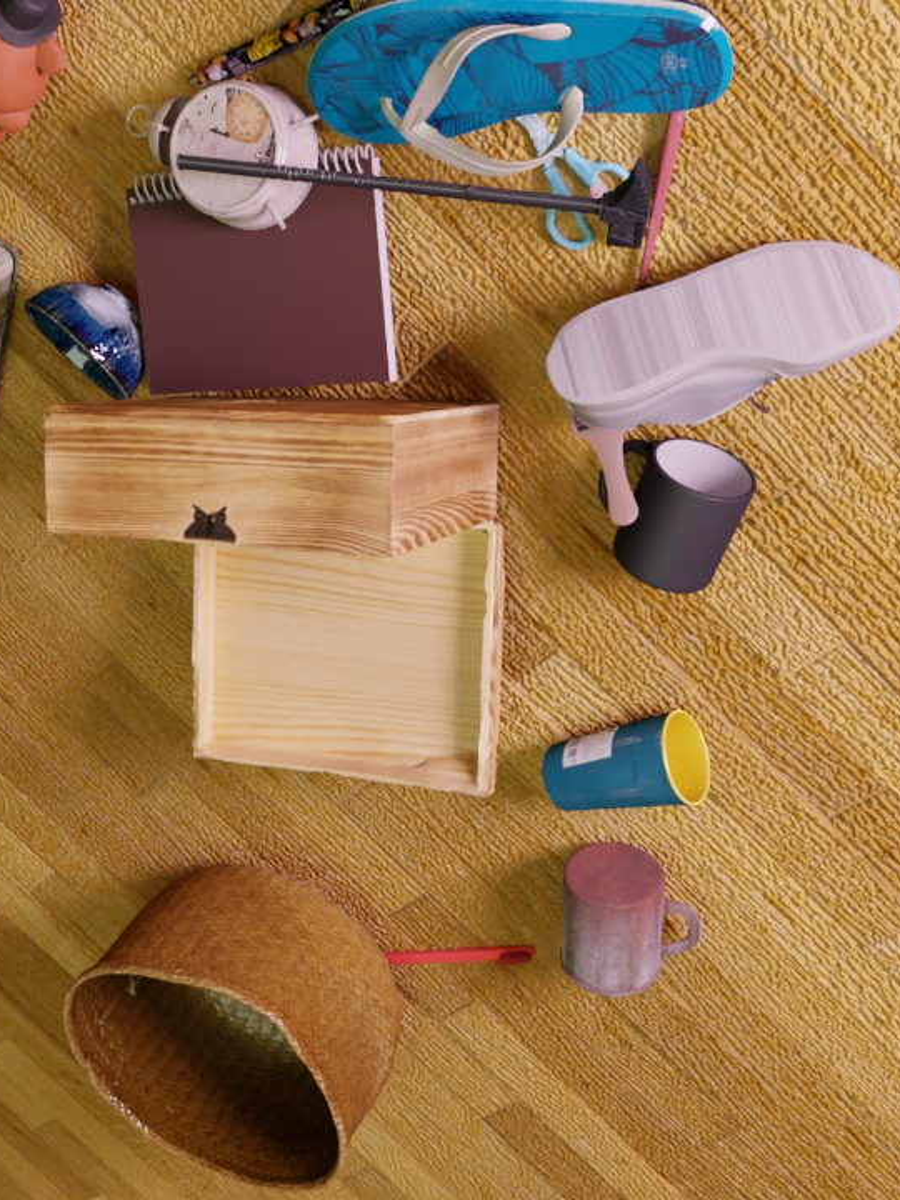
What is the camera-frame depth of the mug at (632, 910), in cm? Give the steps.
Opposite edges: (623, 843), (623, 996)
Actual size parallel to the image plane ≈ 13.5 cm
Apparent size = 996 - 843 = 153 px
Focal length ≈ 1530 px
Depth = focal length * actual size / apparent size = 1530 * 13.5 / 153 = 135.0 cm
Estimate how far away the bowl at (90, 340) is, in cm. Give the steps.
Opposite edges: (36, 292), (137, 388)
Actual size parallel to the image plane ≈ 11.3 cm
Apparent size = sqrt((137 - 36)^2 + (388 - 292)^2) = 139 px
Depth = focal length * actual size / apparent size = 1530 * 11.3 / 139 = 124.4 cm
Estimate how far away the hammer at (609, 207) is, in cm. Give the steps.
Opposite edges: (177, 168), (649, 174)
Actual size parallel to the image plane ≈ 32.0 cm
Apparent size = sqrt((649 - 177)^2 + (174 - 168)^2) = 472 px
Depth = focal length * actual size / apparent size = 1530 * 32.0 / 472 = 103.7 cm
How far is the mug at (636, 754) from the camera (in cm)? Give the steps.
Opposite edges: (542, 768), (709, 759)
Actual size parallel to the image plane ≈ 13.9 cm
Apparent size = sqrt((709 - 542)^2 + (768 - 759)^2) = 167 px
Depth = focal length * actual size / apparent size = 1530 * 13.9 / 167 = 127.3 cm
